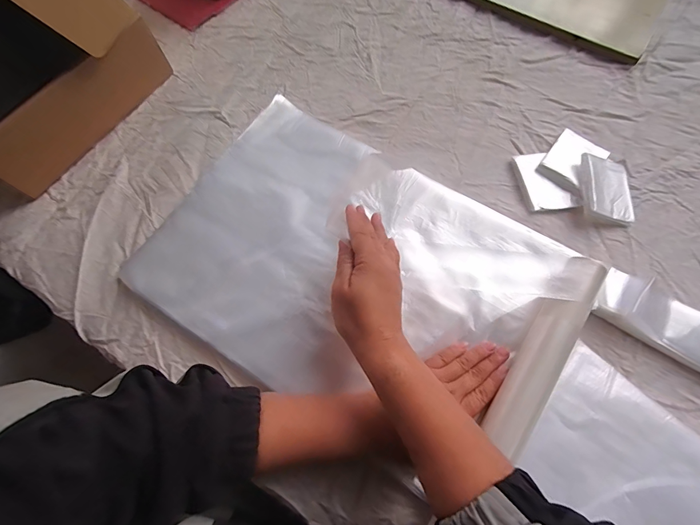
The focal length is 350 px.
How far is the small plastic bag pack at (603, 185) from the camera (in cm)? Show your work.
Endpoints: (597, 156), (609, 223)
Real size ≈ 8.3 cm
Size in pixels = √((609 − 597)² + (223 − 156)²) = 68 px
Depth = focal length × real size ÷ size in pixels = 350 × 8.3 ÷ 68 = 42.7 cm
